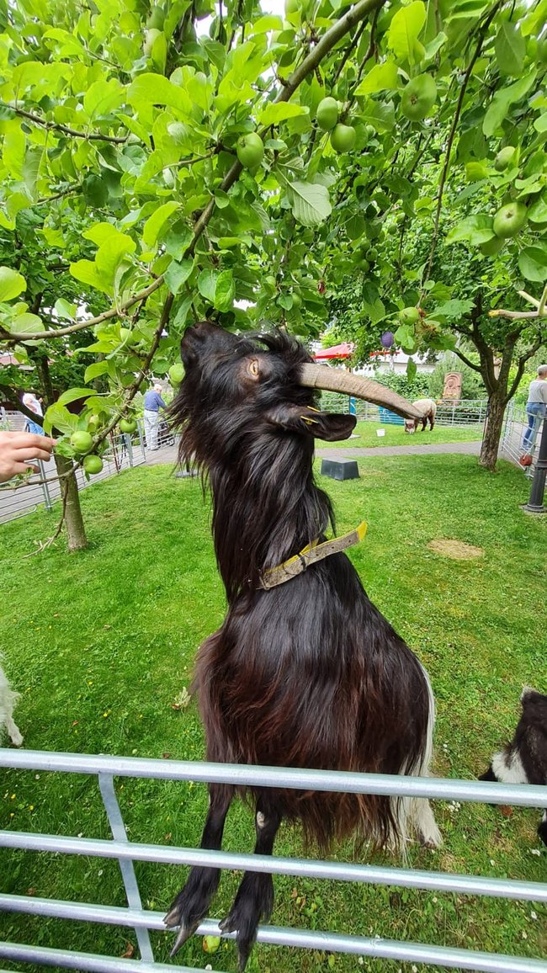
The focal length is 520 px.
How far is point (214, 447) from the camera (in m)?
1.06
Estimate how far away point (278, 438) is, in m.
1.01
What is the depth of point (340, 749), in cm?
101.9
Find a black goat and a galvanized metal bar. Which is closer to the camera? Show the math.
Black goat: pixel (297, 628), depth ≈ 100.4 cm
Galvanized metal bar: pixel (124, 861), depth ≈ 87.4 cm
Comparison: 87.4 < 100.4
Closer: galvanized metal bar
